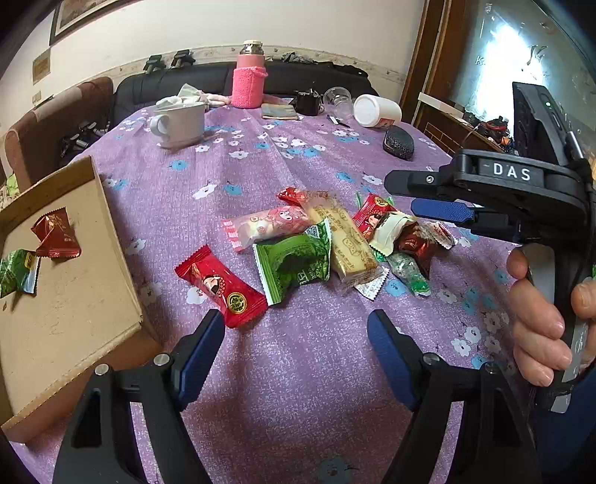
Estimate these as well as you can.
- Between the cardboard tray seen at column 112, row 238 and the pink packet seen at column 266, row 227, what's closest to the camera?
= cardboard tray
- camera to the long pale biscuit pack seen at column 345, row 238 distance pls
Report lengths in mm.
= 179
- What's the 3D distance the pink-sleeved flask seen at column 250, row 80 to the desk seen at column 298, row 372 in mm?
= 577
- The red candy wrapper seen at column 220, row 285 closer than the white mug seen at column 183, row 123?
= Yes.
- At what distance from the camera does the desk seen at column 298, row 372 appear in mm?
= 126
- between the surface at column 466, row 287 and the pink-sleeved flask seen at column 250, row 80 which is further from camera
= pink-sleeved flask seen at column 250, row 80
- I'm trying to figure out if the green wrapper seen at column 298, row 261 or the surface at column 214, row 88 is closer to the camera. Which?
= green wrapper seen at column 298, row 261
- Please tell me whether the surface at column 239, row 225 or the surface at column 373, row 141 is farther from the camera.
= surface at column 373, row 141
